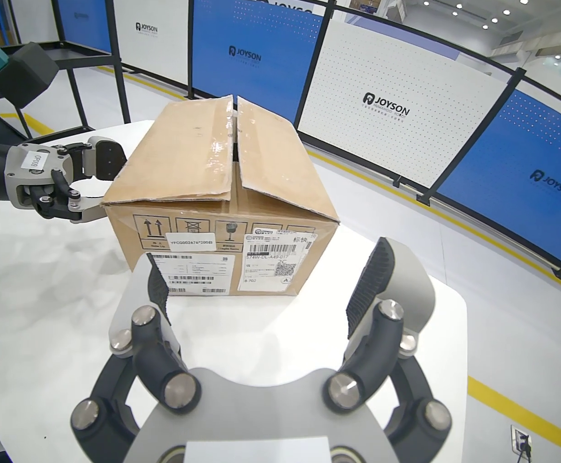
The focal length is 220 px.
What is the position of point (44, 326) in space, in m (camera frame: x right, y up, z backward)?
(-0.299, -0.121, -0.253)

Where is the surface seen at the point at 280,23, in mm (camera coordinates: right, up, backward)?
(-4, 1894, -1894)

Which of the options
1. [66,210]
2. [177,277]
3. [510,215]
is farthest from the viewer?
[510,215]

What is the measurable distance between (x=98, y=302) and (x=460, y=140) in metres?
2.56

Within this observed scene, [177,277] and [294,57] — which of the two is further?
[294,57]

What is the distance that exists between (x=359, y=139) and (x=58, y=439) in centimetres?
250.8

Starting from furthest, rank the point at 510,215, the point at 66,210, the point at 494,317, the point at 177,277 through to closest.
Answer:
the point at 510,215
the point at 494,317
the point at 177,277
the point at 66,210

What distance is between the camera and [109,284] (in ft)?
1.01

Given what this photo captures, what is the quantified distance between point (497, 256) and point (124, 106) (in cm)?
268.8

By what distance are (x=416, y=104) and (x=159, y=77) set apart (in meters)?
2.95

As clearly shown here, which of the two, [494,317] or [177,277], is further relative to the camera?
[494,317]

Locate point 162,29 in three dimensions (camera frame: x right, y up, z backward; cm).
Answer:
(-133.4, 228.1, -227.2)

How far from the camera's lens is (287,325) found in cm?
33.1

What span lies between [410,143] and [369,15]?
1.12 m

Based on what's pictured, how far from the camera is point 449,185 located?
207.2 centimetres

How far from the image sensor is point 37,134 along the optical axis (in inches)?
55.41

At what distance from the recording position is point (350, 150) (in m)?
2.29

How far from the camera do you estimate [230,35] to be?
2.09 m

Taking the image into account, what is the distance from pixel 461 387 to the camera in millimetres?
322

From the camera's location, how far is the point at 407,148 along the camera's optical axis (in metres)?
2.07

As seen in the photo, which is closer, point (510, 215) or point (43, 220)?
point (43, 220)

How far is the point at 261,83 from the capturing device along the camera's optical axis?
88.81 inches

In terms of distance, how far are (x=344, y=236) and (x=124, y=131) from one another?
67.9 centimetres
